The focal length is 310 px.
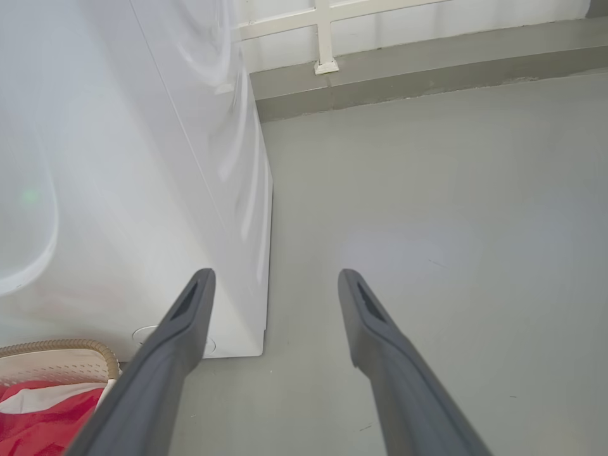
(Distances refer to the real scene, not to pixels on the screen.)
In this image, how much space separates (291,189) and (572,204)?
1.543 ft

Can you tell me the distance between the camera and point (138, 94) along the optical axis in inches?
6.53

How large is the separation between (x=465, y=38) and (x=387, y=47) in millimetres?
210

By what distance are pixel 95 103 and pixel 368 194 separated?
1.694ft

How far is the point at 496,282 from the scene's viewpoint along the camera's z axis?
1.497 feet

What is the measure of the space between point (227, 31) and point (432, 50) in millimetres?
708

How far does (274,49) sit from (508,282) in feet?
2.549

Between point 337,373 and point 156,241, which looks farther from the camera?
point 337,373

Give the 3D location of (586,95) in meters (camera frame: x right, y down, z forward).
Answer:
(0.626, -0.294, 0.740)

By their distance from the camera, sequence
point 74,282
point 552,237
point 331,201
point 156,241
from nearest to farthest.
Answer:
point 156,241
point 74,282
point 552,237
point 331,201

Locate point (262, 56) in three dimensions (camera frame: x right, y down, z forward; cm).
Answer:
(-11.6, -48.2, 85.6)

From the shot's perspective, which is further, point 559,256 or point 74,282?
point 559,256

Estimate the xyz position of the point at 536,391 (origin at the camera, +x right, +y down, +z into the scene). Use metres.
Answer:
(0.250, 0.177, 0.359)

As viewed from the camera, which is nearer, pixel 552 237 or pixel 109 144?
pixel 109 144

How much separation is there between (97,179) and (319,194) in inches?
18.60

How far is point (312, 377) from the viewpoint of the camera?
395 mm

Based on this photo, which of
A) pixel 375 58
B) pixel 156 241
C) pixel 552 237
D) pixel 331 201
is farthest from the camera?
pixel 375 58

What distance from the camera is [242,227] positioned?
1.198 feet

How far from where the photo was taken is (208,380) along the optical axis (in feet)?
1.333

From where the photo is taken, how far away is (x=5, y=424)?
0.323 m

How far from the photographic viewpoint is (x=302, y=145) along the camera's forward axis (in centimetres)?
76.3

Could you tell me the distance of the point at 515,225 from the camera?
520mm

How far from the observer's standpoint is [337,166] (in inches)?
27.06
